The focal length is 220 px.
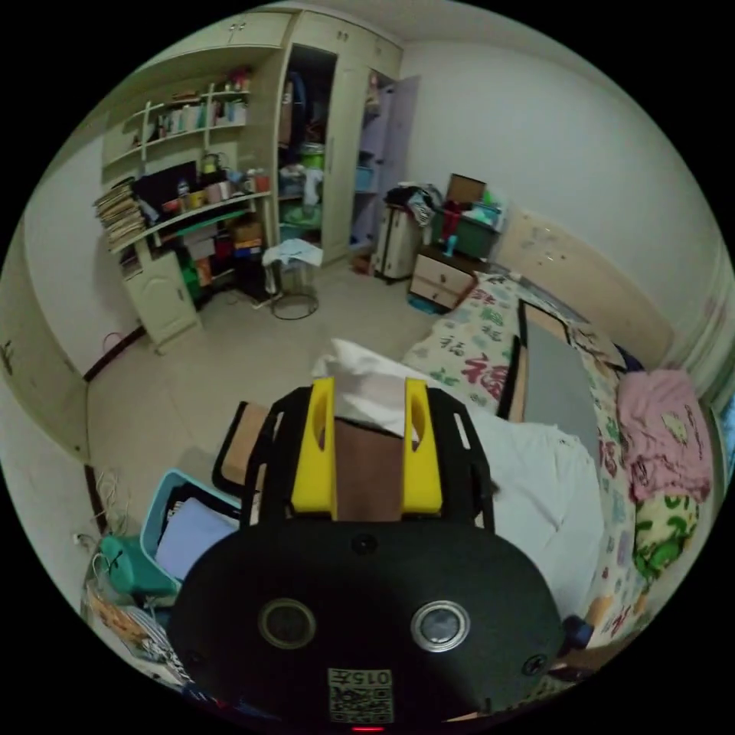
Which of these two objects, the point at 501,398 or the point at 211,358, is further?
the point at 211,358

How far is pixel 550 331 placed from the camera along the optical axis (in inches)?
52.27

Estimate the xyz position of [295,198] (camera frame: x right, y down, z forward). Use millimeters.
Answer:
(-754, -1802, 1670)

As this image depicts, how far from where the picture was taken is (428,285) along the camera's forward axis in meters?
2.12

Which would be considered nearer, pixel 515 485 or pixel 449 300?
pixel 515 485

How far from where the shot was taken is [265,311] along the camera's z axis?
2021mm

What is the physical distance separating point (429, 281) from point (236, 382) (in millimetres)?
2036

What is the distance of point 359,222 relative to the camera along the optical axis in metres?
2.85

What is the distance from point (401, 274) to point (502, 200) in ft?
5.02

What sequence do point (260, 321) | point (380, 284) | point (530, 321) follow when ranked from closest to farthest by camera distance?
point (530, 321) → point (260, 321) → point (380, 284)

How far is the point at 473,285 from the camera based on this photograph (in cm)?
178.5

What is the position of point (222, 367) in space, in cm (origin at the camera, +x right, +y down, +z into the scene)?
(-120.2, -6.6, 150.9)

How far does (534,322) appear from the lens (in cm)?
137.0

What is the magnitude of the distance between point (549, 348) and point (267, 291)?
7.942ft

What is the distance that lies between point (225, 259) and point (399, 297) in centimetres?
205.2

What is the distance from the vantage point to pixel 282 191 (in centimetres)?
151.1

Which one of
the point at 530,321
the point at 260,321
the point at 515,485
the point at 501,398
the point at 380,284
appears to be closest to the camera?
the point at 515,485

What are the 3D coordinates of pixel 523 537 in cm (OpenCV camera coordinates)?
(47.9, 50.4, 44.7)

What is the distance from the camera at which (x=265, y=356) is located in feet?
5.36

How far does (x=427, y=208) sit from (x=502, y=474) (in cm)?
247.3

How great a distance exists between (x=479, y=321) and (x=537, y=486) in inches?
39.10

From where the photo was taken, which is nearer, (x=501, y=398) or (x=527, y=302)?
(x=501, y=398)

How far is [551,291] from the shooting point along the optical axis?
1.74m
